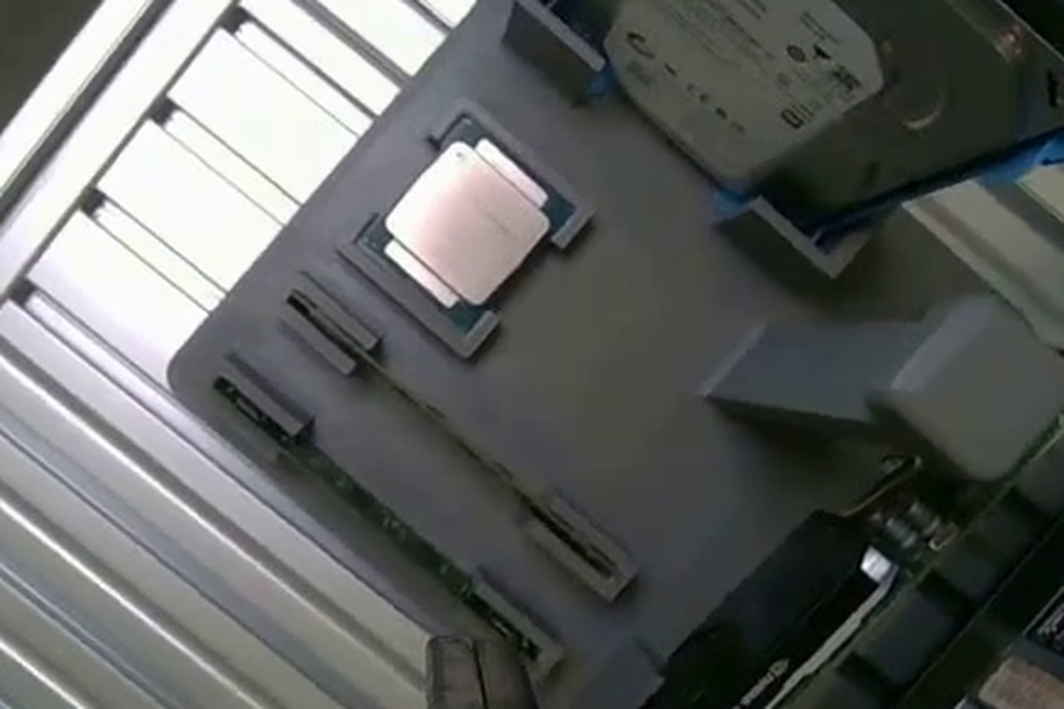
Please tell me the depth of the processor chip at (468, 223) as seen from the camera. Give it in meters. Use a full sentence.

The distance from the camera to the processor chip at (468, 223) is 0.308 m.

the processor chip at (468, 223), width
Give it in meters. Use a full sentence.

The breadth of the processor chip at (468, 223) is about 0.049 m.

